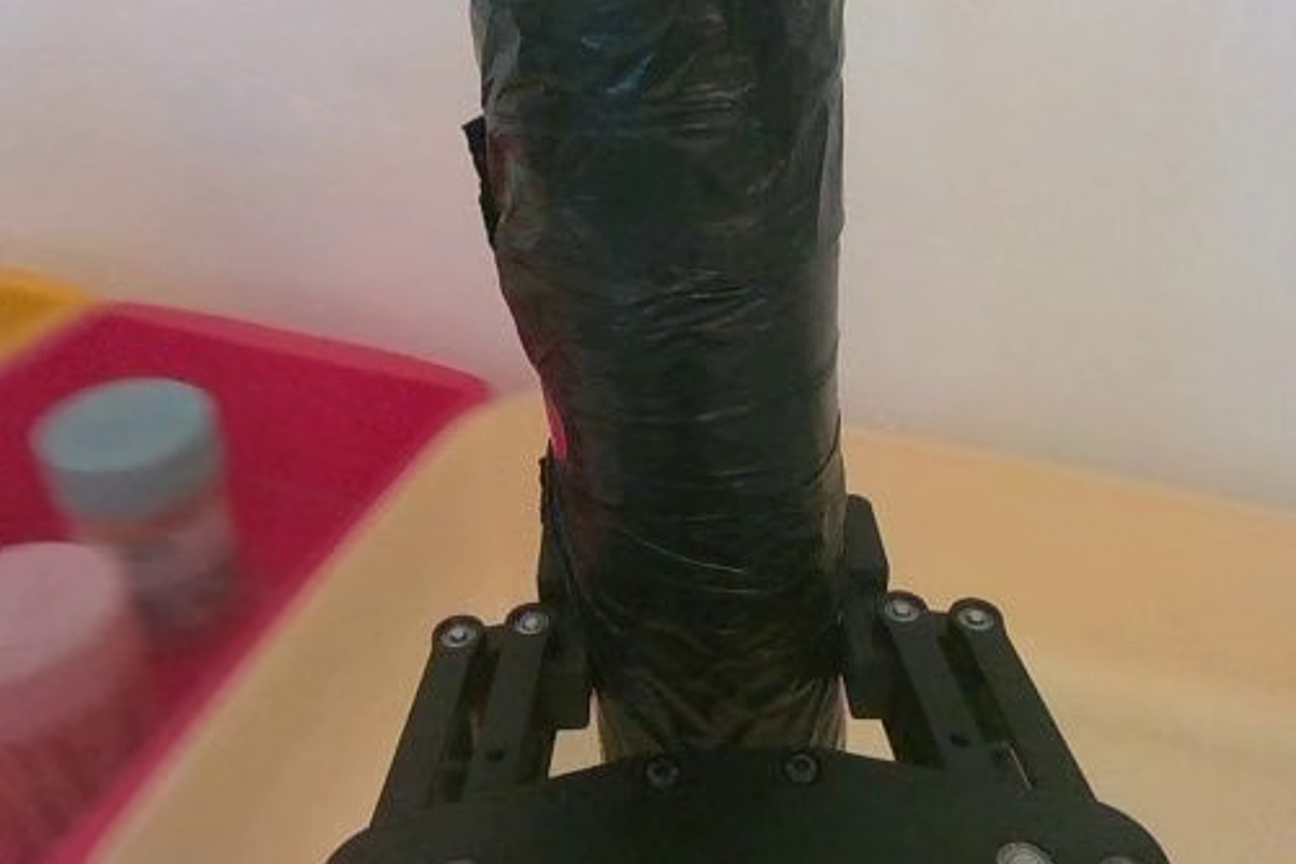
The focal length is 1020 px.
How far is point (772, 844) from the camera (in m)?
0.105
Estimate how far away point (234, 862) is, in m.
0.236
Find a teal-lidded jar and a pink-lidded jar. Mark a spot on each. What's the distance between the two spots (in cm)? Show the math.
Teal-lidded jar: pixel (133, 456), depth ≈ 30.2 cm
Pink-lidded jar: pixel (11, 655), depth ≈ 23.5 cm
Difference in the image plane ≈ 4.0 cm
Depth difference = 30.2 - 23.5 = 6.7 cm
Straight-line distance = √(difference in the image plane² + depth difference²) = √(4.0² + 6.7²) = 7.8 cm
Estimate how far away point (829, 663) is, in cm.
15.4
